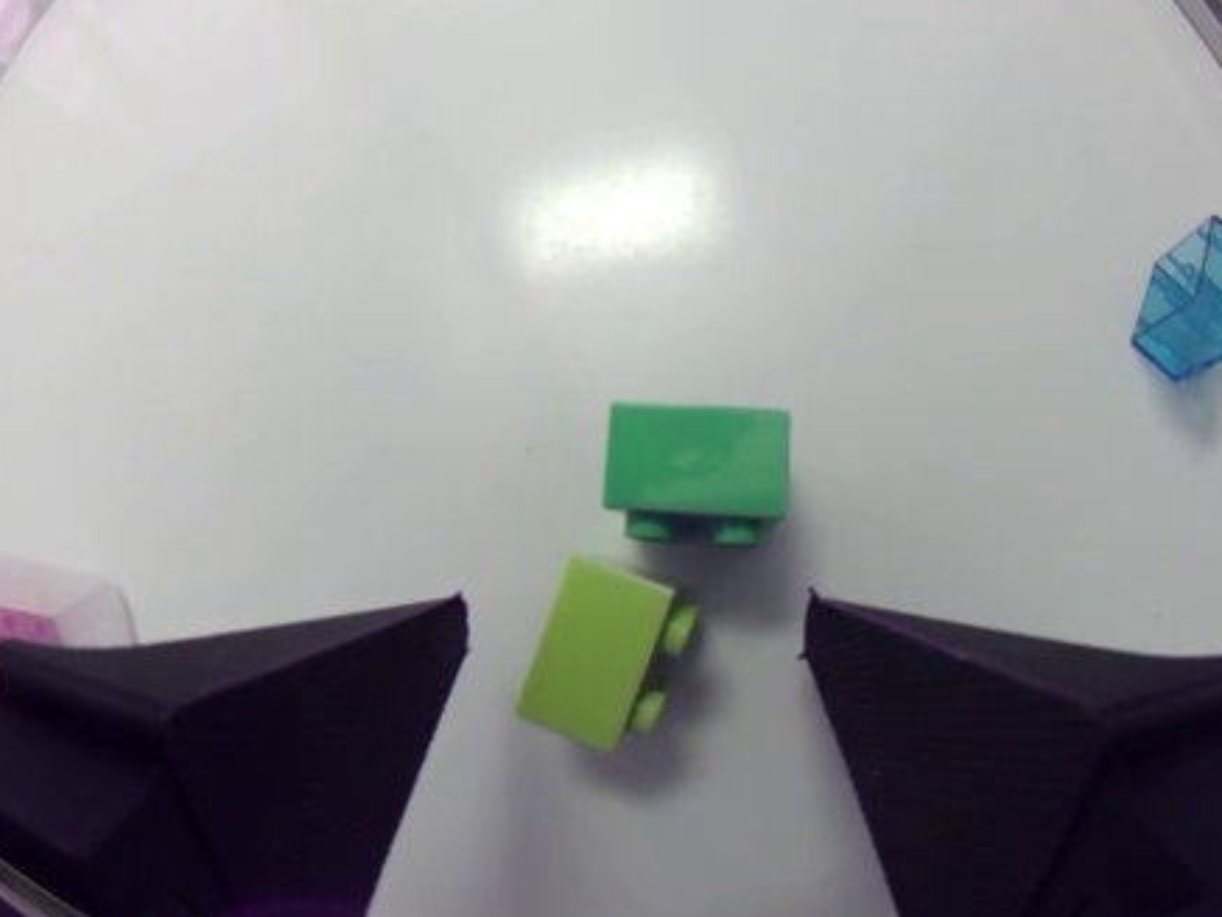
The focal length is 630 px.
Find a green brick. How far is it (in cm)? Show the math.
Pixel: (703, 471)
Edges: (605, 470), (787, 477)
Size in pixels = sqrt((787 - 605)^2 + (477 - 470)^2) = 182 px
True size: about 3.1 cm
Distance = focal length * true size / size in pixels = 630 * 3.1 / 182 = 10.7 cm
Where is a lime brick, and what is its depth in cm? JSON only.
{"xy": [602, 655], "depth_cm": 10.5}
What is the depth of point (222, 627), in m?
0.15
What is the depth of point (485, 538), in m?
0.14
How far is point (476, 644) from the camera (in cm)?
13.8
